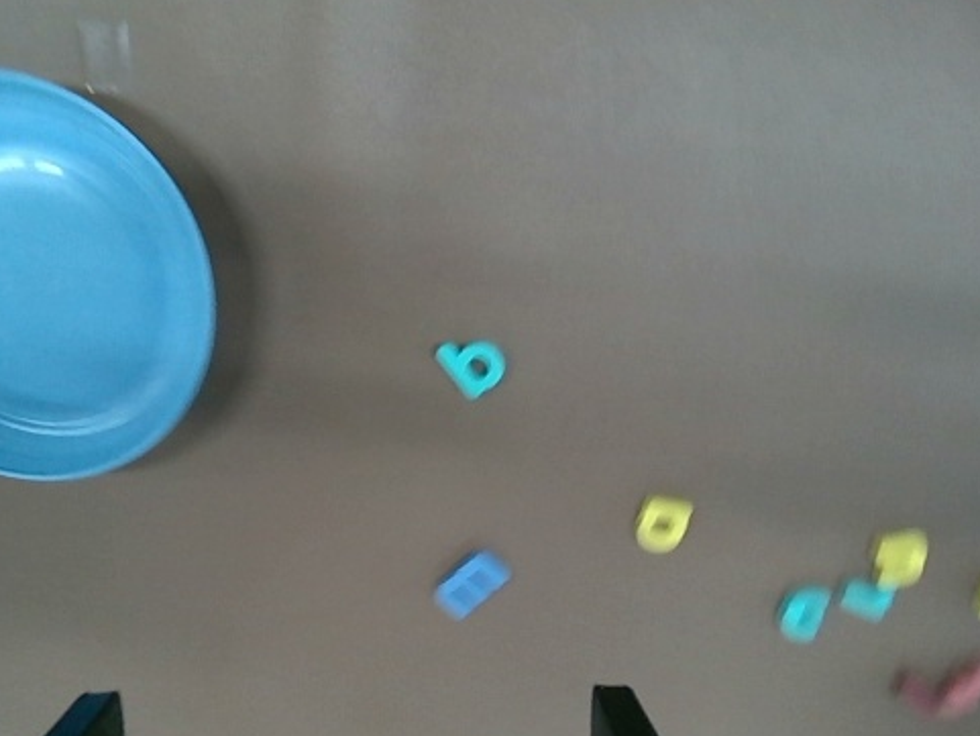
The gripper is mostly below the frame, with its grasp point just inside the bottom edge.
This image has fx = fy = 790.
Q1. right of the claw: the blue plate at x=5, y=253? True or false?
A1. False.

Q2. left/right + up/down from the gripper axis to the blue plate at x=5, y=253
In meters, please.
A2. Left 0.194 meters, up 0.117 meters.

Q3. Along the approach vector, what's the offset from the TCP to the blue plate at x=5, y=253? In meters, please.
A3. Approximately 0.239 meters.

